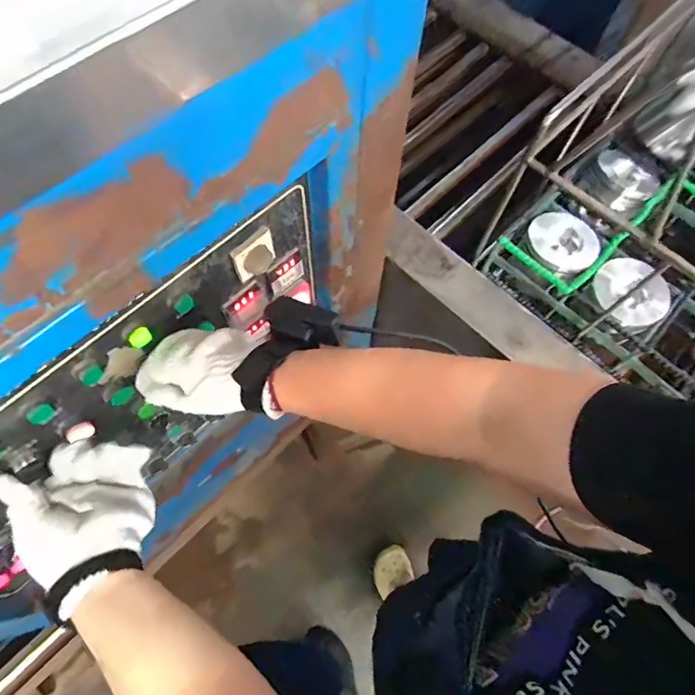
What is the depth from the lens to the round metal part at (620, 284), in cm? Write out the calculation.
Opposite edges: (603, 264), (660, 321)
Actual span across the line of sight ≈ 12.1 cm
Span in pixels = √((660 - 603)² + (321 - 264)²) = 81 px
Focal length ≈ 460 px
Distance from the camera = focal length × actual span / span in pixels = 460 × 12.1 / 81 = 68.7 cm
